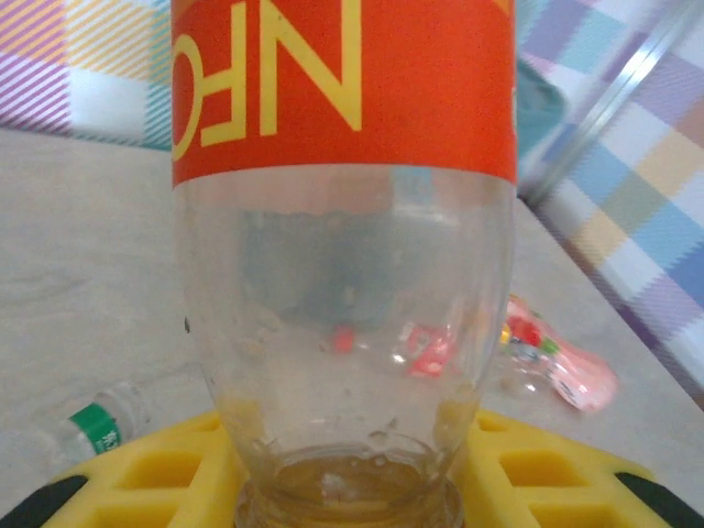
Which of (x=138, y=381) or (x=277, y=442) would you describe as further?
(x=138, y=381)

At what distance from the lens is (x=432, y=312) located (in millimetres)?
60

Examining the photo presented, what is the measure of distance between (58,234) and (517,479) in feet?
1.588

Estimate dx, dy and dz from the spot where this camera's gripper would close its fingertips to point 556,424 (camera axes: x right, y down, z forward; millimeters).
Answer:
(242, 148, 402)

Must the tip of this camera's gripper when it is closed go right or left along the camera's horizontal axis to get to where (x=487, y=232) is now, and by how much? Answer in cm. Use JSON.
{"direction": "right", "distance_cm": 2.0}

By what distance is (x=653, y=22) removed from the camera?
729mm

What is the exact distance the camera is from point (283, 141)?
0.178 feet

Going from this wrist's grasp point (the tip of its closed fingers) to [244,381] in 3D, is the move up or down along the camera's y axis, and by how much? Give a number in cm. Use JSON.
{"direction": "up", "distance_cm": 1.9}

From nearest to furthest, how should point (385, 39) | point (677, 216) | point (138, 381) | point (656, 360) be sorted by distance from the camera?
point (385, 39)
point (138, 381)
point (656, 360)
point (677, 216)

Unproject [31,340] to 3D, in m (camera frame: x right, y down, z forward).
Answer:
(-0.255, 0.061, 0.347)

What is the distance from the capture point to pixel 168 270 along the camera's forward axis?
44.7 cm

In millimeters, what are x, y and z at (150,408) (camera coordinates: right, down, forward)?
(-157, 115, 344)

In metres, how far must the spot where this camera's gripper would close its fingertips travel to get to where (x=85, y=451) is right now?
0.258

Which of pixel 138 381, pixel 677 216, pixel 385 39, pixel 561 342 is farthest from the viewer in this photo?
pixel 677 216

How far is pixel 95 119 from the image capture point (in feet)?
1.815

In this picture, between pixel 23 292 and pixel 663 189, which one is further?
pixel 663 189

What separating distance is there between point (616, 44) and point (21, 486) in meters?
0.970

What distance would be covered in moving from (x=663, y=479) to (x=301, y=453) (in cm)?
61.7

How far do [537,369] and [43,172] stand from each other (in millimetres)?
611

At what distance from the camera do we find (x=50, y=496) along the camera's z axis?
0.056 m

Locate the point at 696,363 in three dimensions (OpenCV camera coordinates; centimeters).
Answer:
(56.8, 15.8, 69.1)

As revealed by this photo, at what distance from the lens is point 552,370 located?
50.2cm

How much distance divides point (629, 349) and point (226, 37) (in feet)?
2.546

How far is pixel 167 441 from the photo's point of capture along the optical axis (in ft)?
0.228

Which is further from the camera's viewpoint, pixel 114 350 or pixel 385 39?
pixel 114 350

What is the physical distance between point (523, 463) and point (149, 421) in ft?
1.108

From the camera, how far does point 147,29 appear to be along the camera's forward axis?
0.501 meters
